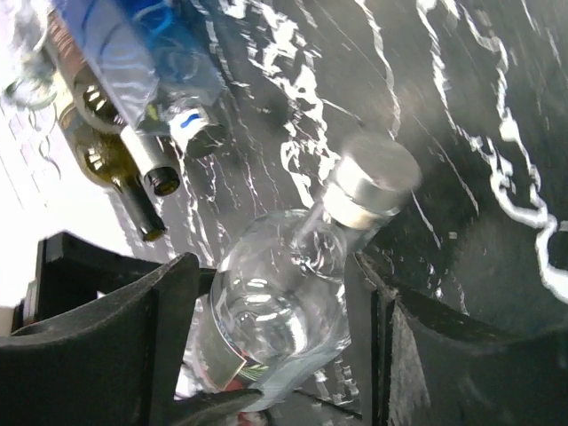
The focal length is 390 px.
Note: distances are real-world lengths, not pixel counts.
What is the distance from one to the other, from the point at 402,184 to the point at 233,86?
7.72 inches

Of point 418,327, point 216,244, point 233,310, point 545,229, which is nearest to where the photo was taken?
point 418,327

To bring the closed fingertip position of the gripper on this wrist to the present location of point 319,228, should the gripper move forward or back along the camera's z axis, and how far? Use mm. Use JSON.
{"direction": "forward", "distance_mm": 20}

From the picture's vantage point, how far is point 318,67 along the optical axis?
22.6 centimetres

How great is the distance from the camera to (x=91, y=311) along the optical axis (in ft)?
0.29

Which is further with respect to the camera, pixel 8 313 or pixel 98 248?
pixel 98 248

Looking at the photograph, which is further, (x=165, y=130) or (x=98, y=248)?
(x=165, y=130)

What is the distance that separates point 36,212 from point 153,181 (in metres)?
0.49

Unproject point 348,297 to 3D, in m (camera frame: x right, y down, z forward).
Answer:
(0.023, 0.031, 0.140)

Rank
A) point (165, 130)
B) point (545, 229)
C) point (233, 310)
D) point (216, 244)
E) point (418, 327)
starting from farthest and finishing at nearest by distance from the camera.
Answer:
point (216, 244) > point (165, 130) > point (233, 310) > point (545, 229) > point (418, 327)

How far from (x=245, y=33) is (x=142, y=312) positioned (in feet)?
0.76

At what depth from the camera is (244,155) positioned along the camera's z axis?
31.7 cm

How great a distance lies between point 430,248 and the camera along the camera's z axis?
202mm

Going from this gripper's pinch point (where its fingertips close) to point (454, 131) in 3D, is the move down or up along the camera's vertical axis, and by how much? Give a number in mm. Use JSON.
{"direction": "up", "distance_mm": 56}

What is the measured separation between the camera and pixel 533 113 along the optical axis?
0.480 feet

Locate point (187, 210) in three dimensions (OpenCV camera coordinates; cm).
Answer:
(-11.1, -0.2, 44.7)

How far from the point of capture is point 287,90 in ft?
0.83

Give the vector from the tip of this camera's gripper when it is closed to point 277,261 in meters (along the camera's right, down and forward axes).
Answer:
(0.001, 0.004, 0.036)

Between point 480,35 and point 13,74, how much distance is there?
25.6 cm

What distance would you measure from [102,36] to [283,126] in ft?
0.50

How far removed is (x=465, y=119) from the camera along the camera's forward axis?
0.17 m

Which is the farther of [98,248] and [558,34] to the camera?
[98,248]

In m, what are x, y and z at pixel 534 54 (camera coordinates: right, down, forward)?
(0.093, -0.059, 0.140)

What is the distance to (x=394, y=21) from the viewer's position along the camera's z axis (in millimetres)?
180

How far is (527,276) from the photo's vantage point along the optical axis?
16.7cm

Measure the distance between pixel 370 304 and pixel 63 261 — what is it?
7.50 inches

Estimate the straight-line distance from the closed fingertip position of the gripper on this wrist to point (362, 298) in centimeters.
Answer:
4.6
